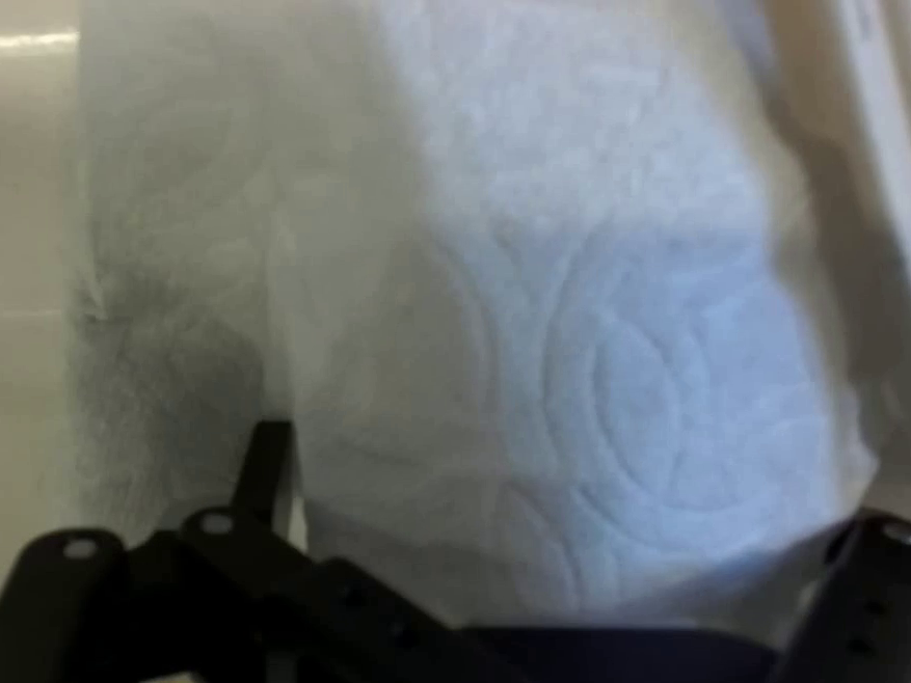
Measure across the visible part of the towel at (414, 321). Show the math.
Real size ≈ 13.9 cm
Edge pixels: (73, 321), (837, 321)
Size in pixels = 837 - 73 = 764 px
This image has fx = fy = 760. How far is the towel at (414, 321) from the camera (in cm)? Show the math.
Distance = focal length · real size / size in pixels = 760 · 13.9 / 764 = 13.8 cm
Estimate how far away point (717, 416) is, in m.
0.127
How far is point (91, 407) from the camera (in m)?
0.163
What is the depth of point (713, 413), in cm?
12.7
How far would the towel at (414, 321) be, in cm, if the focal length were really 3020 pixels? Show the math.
Distance = focal length · real size / size in pixels = 3020 · 13.9 / 764 = 54.9 cm
